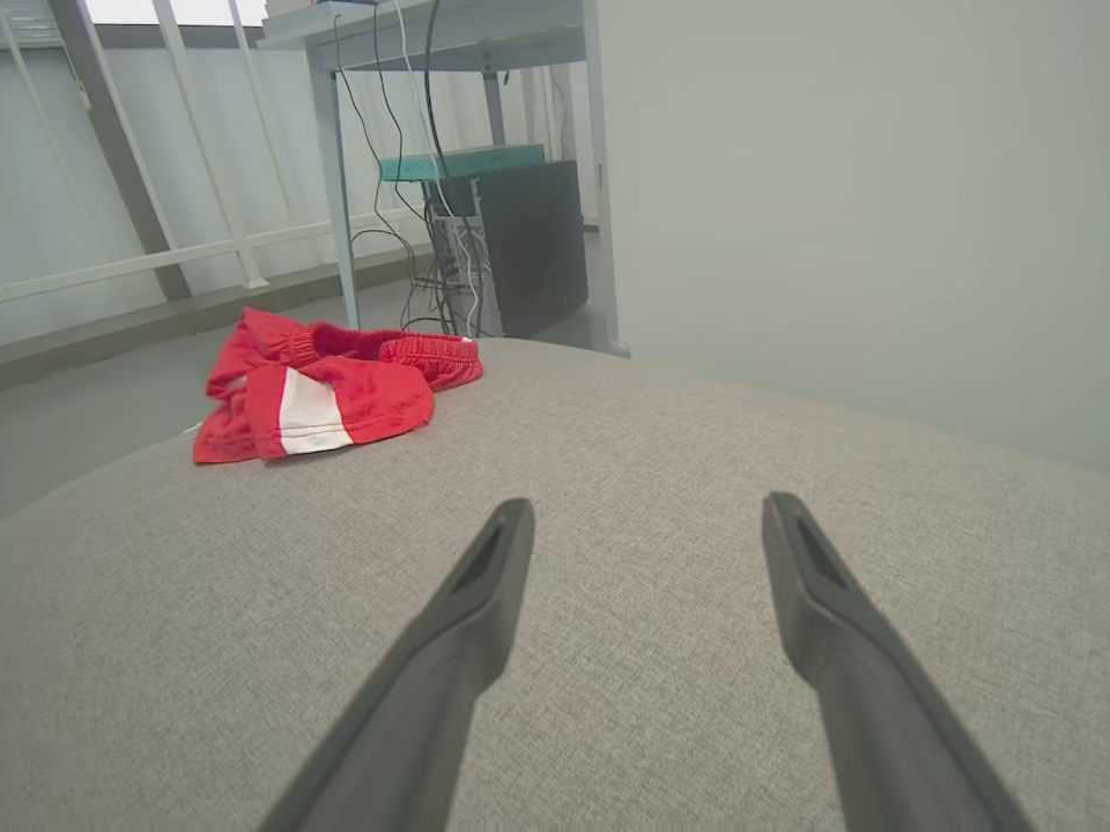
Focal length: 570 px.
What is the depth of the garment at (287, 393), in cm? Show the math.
Real size ≈ 17.3 cm
Edge pixels: (207, 383), (430, 413)
Apparent size = √((430 - 207)² + (413 - 383)²) = 225 px
Depth = focal length × real size / apparent size = 570 × 17.3 / 225 = 43.8 cm
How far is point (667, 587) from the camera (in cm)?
25.0
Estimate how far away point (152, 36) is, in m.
1.353
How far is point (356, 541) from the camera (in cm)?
29.4
